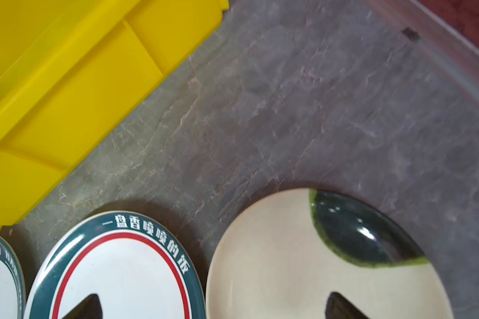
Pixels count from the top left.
relative to the cream flower-painted plate located at x=310, y=244, is the bin located at x=21, y=65 left or right in the picture? -> Left.
To drag the bin located at x=21, y=65 across to the cream flower-painted plate located at x=310, y=244, does it go up or down in the image? -> Down.
Would a robot that picked up the bin located at x=21, y=65 and carried it to the cream flower-painted plate located at x=310, y=244 need to move it farther from the camera or closer to the camera? -> Closer.
in the image, relative to the cream flower-painted plate located at x=310, y=244, is the pale plate located at x=119, y=258 left or right? -> Left.
To head to the pale plate located at x=119, y=258, should the bin located at x=21, y=65 move down or up in the image? -> Down.
Would carrying the bin located at x=21, y=65 to the pale plate located at x=119, y=258 move it farther from the camera or closer to the camera? -> Closer.
